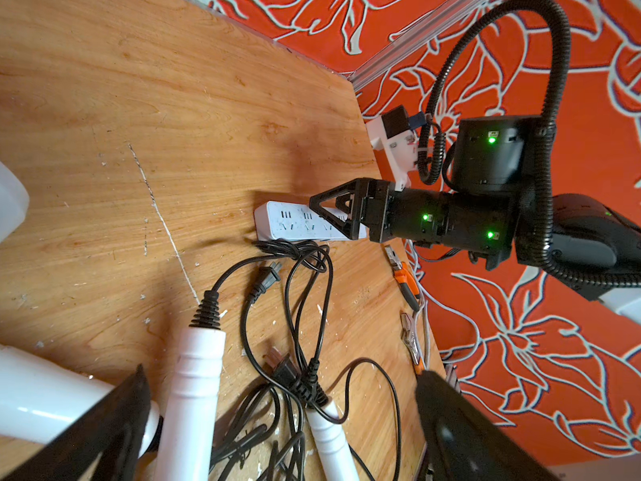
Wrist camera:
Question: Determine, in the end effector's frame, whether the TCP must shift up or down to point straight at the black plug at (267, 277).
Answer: Down

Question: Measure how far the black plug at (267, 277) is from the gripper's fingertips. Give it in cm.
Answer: About 20.4 cm

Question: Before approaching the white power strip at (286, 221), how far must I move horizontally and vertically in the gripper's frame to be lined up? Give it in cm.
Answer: Right: 0.6 cm, down: 4.9 cm

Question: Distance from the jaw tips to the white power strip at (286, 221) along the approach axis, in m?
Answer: About 0.236 m

